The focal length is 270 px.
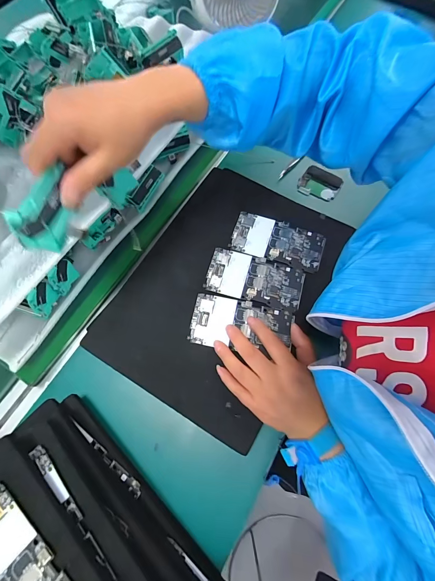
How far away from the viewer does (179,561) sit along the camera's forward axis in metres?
0.264

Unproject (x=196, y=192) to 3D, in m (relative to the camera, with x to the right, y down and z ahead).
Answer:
(-0.034, -0.158, 0.443)

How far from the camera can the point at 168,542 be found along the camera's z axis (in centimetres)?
27.3

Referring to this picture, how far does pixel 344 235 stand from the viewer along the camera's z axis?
402 millimetres

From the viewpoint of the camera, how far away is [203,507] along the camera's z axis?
0.323m

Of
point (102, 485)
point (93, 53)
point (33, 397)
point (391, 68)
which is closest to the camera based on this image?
point (391, 68)

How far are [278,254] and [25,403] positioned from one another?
15.76 inches

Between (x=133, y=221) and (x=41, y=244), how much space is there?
191mm

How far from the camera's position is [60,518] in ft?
0.755

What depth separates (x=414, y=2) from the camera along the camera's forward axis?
700 mm

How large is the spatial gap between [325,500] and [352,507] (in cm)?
2.5

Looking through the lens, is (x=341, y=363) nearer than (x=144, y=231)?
Yes

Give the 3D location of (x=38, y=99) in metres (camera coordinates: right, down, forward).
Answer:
(-0.249, -0.266, 0.382)

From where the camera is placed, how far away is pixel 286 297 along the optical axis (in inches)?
14.57

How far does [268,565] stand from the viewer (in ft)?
2.904

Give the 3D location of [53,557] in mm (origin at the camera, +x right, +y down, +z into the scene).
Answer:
(-126, 206, 212)

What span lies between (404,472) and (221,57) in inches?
14.59

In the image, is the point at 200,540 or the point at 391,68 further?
the point at 200,540

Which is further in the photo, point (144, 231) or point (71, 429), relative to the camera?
point (144, 231)

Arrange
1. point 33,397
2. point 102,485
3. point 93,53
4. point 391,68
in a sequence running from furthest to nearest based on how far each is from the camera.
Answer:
1. point 93,53
2. point 33,397
3. point 102,485
4. point 391,68

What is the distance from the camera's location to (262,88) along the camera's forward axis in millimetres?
253

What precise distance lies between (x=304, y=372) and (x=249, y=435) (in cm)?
9.7

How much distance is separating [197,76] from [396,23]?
0.183 metres
